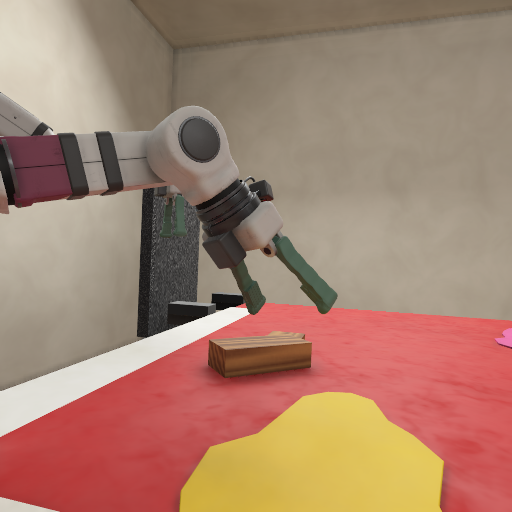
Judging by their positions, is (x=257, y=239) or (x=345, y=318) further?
(x=345, y=318)

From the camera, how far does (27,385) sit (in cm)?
41.4

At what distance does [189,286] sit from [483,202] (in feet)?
8.13

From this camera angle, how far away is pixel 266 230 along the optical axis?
382 mm

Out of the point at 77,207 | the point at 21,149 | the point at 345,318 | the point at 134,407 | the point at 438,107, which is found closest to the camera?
the point at 21,149

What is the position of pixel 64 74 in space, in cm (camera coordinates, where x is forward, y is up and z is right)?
(244.6, 118.2, -124.7)

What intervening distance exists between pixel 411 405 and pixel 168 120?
1.244ft

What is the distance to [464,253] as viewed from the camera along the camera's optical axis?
10.153ft

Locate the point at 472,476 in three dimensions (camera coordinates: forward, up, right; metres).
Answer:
(0.270, -0.158, 0.155)

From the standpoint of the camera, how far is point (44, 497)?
0.750 ft

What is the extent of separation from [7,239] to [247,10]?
8.542 feet

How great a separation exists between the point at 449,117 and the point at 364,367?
3261mm

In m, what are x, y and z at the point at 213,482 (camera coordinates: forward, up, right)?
(0.244, -0.147, -0.028)

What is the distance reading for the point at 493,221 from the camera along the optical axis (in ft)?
9.98

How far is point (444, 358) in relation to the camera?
60.4 centimetres

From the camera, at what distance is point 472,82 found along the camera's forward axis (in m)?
3.10

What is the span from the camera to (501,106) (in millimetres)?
3037

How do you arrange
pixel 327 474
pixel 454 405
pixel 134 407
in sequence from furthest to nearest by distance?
1. pixel 454 405
2. pixel 134 407
3. pixel 327 474

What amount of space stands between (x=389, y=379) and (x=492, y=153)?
325.9 centimetres

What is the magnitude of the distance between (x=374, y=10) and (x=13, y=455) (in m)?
3.75

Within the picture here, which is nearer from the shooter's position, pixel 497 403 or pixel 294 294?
pixel 497 403

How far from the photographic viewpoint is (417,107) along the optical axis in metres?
3.20

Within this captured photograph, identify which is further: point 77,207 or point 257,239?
point 77,207
